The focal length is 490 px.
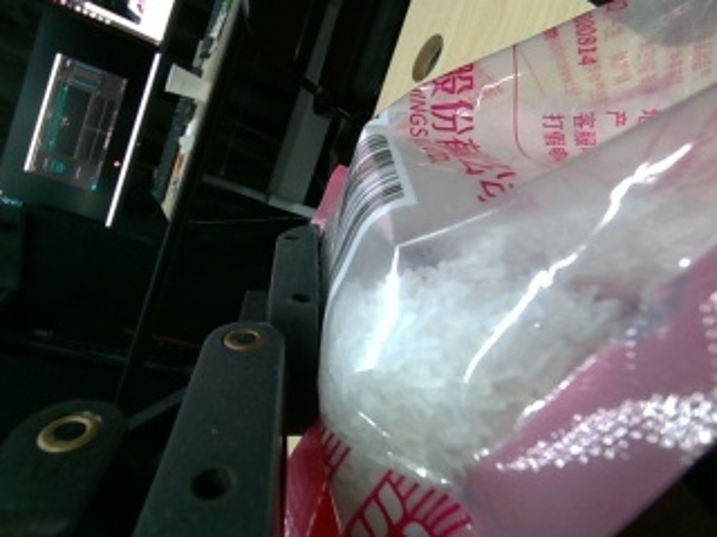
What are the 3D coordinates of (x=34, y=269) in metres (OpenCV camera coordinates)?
(-1.096, 0.004, 1.553)

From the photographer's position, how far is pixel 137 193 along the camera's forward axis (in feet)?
5.066

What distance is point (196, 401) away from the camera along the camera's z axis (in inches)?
2.52

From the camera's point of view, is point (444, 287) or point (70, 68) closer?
point (444, 287)

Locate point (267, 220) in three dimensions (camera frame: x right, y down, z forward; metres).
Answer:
(-0.346, -0.183, 1.825)

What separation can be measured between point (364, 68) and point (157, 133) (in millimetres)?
771

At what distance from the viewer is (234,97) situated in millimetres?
1662

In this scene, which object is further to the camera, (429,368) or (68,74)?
(68,74)

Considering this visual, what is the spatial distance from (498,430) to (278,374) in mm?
31

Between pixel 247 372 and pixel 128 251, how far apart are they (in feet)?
5.420

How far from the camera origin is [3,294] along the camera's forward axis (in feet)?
5.660

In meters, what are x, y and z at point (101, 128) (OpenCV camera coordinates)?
(-0.791, -0.433, 1.433)

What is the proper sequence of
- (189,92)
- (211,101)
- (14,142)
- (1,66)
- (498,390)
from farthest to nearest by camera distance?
(1,66), (14,142), (189,92), (211,101), (498,390)

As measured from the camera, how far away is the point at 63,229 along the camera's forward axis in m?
1.473

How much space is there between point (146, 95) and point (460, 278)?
5.385 ft

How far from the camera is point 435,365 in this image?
0.069 meters

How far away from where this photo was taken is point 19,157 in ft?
4.495

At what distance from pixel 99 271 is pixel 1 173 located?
1.361 ft

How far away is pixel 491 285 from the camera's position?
67 millimetres

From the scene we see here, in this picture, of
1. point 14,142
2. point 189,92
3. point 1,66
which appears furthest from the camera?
point 1,66

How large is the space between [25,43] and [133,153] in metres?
0.622

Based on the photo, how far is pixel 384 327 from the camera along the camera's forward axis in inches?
2.86

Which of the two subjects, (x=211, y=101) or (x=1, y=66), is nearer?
(x=211, y=101)
